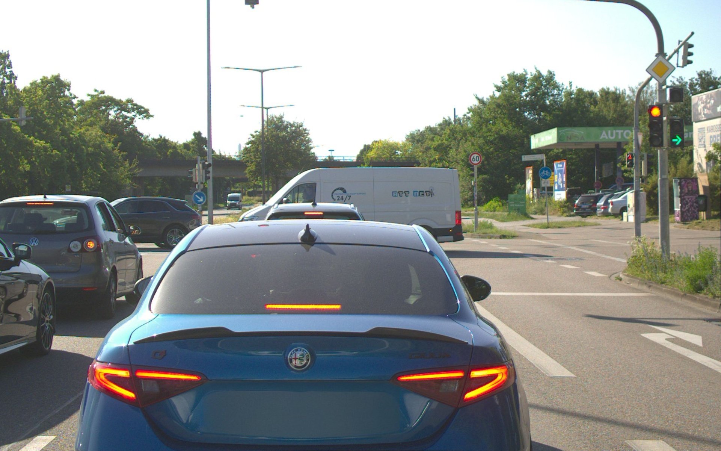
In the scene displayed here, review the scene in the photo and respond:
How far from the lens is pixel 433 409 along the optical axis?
462 cm

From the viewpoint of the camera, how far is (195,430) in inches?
182

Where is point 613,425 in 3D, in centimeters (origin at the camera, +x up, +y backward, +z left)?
(-141, -893, -177)

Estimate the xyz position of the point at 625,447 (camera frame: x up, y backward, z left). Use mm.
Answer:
(-1414, -8084, -1677)

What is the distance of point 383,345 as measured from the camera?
4.54 meters

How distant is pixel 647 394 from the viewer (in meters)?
10.4

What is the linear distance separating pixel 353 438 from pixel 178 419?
632mm

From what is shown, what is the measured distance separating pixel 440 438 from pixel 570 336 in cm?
1049

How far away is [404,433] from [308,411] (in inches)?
14.2

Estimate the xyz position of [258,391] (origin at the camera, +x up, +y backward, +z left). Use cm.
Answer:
(-57, -435, 34)

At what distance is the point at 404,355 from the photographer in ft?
15.1

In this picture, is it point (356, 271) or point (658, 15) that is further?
point (658, 15)

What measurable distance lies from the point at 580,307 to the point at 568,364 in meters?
6.58

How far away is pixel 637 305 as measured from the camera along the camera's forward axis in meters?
19.4

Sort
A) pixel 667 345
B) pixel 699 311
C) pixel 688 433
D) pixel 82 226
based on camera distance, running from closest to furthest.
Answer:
1. pixel 688 433
2. pixel 667 345
3. pixel 82 226
4. pixel 699 311

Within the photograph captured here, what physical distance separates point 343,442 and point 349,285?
67 centimetres

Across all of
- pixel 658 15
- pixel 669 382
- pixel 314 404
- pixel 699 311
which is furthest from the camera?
pixel 658 15

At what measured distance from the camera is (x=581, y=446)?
317 inches

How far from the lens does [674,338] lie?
14.8m

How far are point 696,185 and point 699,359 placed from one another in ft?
145

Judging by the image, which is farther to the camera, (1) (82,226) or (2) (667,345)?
(1) (82,226)

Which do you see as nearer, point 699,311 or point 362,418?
point 362,418

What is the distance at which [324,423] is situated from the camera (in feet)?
15.0
